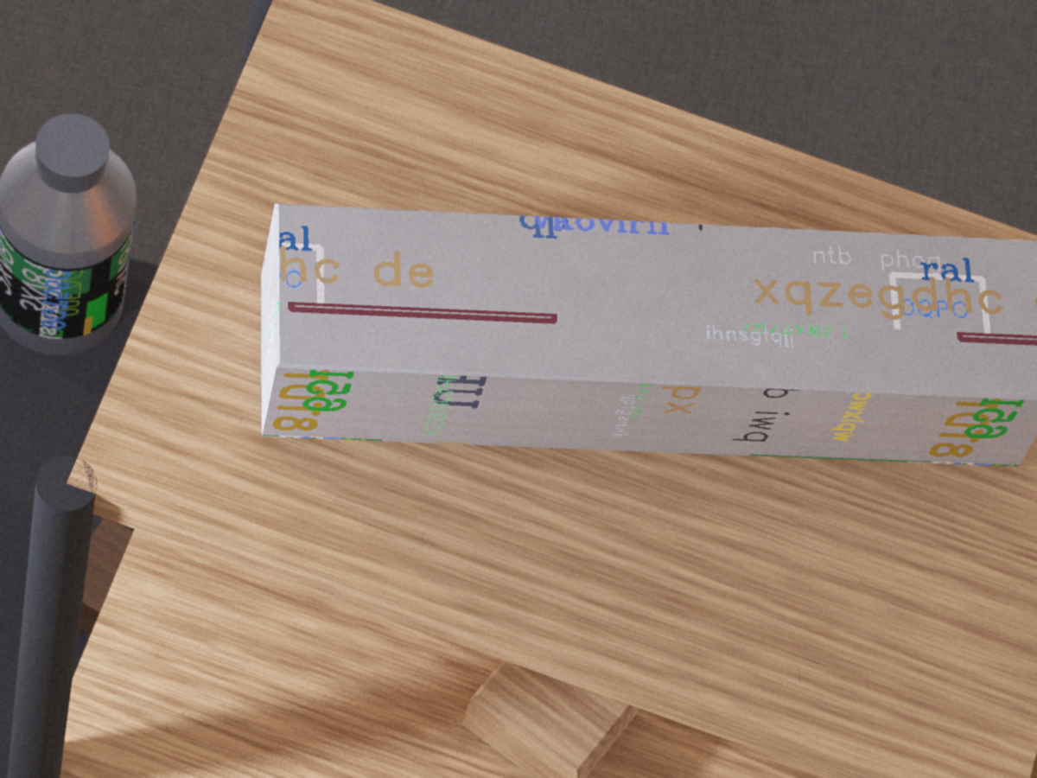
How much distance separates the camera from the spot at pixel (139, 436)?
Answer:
It's about 0.99 m away.
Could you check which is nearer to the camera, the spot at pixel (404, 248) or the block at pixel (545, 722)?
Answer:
The spot at pixel (404, 248), it seems.
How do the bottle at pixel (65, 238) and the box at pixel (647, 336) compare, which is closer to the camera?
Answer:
Pretty sure it's the box.
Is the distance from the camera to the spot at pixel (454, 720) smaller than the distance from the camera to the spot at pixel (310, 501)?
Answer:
No.
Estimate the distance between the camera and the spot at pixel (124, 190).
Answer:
Estimated at 1.59 m.
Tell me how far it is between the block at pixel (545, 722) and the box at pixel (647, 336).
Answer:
roughly 0.21 m
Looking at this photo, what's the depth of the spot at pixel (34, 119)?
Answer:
About 2.65 m from the camera.
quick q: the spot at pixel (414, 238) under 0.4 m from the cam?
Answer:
No.
